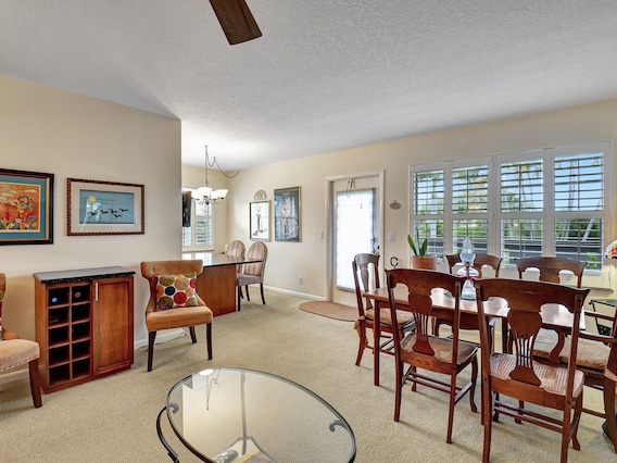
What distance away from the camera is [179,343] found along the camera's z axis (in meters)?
3.40

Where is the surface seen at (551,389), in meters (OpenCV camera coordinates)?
(1.22, 0.80, 1.67)

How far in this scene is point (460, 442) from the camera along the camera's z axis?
1936 millimetres

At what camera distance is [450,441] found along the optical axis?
75.9 inches

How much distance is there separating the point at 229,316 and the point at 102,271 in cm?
198

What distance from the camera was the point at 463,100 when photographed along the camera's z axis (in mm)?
3103

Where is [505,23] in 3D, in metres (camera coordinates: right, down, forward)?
(1.17, -1.24, 1.95)

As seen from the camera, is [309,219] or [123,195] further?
[309,219]

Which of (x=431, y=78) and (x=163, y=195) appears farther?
(x=163, y=195)

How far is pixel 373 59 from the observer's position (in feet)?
7.66

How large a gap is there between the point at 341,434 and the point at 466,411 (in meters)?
1.22

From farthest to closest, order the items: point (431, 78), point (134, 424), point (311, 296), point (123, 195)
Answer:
1. point (311, 296)
2. point (123, 195)
3. point (431, 78)
4. point (134, 424)

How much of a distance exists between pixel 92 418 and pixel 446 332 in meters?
3.56

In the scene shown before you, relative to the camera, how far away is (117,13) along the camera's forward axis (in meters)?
1.77

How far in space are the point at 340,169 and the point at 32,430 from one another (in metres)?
4.49

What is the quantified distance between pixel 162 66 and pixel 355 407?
289 centimetres

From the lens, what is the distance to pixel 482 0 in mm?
1751

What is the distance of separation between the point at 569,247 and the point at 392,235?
1.88 m

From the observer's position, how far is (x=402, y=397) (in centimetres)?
245

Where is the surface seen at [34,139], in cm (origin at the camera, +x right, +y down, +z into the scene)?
(-236, -79, 264)

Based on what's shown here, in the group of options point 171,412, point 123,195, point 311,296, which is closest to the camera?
point 171,412

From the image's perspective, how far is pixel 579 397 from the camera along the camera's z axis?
1.82m

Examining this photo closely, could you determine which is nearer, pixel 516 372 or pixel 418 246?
pixel 516 372
